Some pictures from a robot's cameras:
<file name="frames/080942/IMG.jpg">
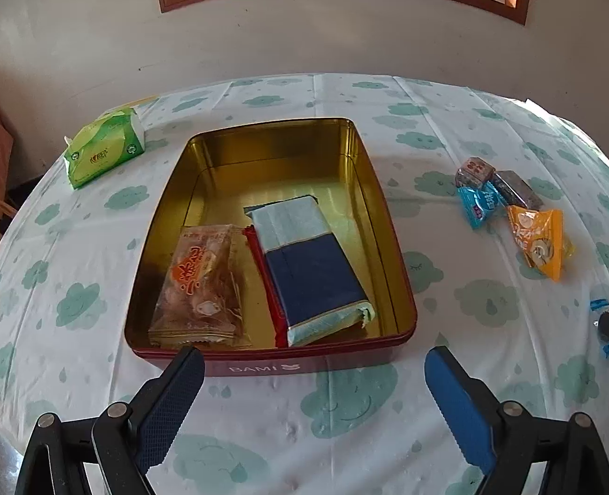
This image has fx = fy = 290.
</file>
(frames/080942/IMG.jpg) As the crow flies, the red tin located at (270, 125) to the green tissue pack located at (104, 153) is 0.259 meters.
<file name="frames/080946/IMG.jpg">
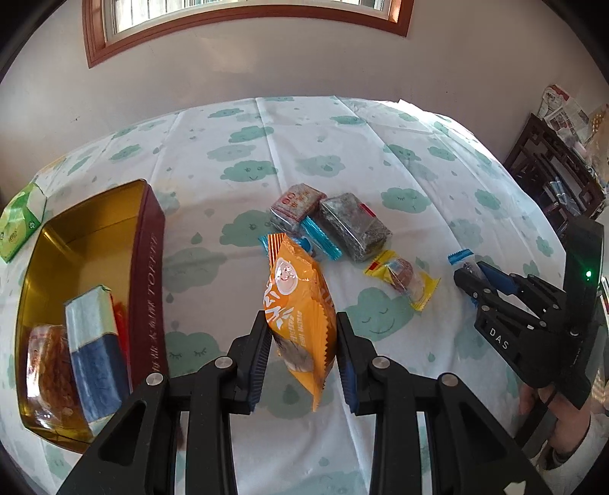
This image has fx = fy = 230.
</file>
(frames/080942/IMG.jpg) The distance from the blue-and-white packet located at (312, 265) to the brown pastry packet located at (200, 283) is 0.074 meters.
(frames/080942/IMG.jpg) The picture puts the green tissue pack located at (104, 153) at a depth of 0.331 meters.
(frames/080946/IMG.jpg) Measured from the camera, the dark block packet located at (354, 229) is 0.190 meters away.
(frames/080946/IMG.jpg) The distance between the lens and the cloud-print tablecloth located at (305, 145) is 0.303 meters.
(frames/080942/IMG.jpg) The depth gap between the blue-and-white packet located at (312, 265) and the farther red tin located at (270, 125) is 0.093 meters.
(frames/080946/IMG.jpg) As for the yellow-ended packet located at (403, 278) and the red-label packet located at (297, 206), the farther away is the red-label packet.
